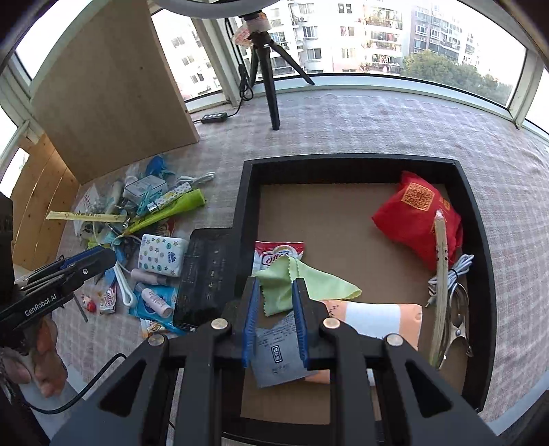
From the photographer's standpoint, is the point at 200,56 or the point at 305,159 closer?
the point at 305,159

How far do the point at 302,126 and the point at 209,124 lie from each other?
21.7 centimetres

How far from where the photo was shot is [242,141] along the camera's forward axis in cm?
36.9

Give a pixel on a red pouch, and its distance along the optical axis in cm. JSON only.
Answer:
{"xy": [417, 209], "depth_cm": 20.3}

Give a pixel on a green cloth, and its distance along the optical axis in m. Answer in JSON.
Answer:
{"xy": [321, 282], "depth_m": 0.223}

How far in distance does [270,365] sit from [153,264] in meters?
0.206

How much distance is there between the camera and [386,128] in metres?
0.318

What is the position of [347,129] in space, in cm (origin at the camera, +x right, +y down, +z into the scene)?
(12.9, -17.6, 33.2)

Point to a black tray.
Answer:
(477, 220)

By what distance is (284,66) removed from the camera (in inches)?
15.29

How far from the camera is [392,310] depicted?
0.164 meters

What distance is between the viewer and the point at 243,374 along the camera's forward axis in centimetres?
20.5

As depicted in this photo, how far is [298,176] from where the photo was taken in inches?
11.29

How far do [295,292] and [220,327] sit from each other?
4.5cm

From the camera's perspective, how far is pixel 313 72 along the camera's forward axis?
0.393 meters

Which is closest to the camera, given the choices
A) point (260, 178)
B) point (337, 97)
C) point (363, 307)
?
point (363, 307)

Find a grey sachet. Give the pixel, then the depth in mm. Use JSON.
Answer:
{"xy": [278, 364], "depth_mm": 178}

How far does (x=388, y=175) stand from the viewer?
259mm

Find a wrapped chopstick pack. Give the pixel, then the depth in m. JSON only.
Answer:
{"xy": [441, 274], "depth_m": 0.173}

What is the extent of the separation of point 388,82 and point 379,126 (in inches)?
7.11

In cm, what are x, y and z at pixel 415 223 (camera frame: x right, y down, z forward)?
(16.0, -0.5, 20.2)

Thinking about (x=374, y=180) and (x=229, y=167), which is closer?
(x=374, y=180)

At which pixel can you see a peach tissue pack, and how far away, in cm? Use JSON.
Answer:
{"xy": [377, 317], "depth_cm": 16.5}
